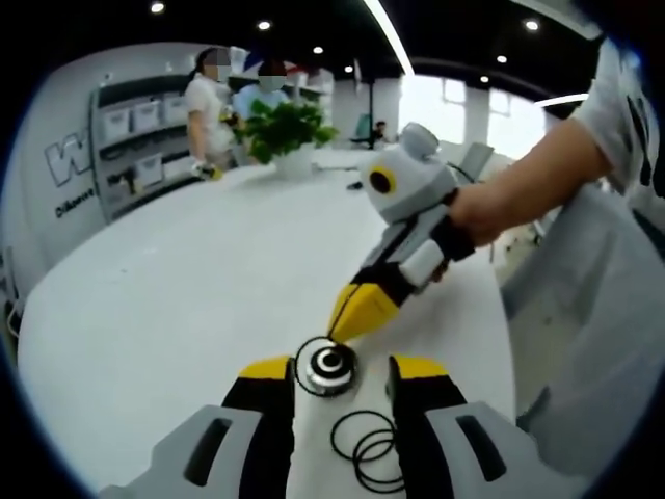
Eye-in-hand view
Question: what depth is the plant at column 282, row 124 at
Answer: 618 mm

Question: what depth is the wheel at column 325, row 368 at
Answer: 148 mm

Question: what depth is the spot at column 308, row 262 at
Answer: 302 mm

